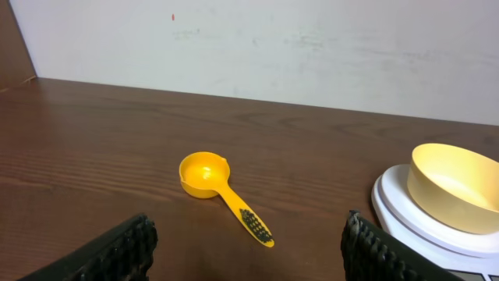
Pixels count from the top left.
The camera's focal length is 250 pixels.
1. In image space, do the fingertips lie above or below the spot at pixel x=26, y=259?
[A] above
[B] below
[A] above
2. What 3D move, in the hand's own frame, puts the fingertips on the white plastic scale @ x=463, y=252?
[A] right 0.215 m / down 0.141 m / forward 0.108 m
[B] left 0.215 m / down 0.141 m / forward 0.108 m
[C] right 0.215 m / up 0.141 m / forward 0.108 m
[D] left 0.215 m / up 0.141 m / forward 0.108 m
[A] right 0.215 m / down 0.141 m / forward 0.108 m
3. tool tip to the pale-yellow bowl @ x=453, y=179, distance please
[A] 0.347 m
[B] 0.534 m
[A] 0.347 m
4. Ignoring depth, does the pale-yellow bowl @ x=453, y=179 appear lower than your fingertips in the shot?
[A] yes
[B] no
[B] no
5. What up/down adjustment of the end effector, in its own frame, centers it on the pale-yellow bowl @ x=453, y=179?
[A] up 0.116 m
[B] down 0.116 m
[B] down 0.116 m
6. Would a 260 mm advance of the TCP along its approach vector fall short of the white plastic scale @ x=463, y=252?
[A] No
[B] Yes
[A] No
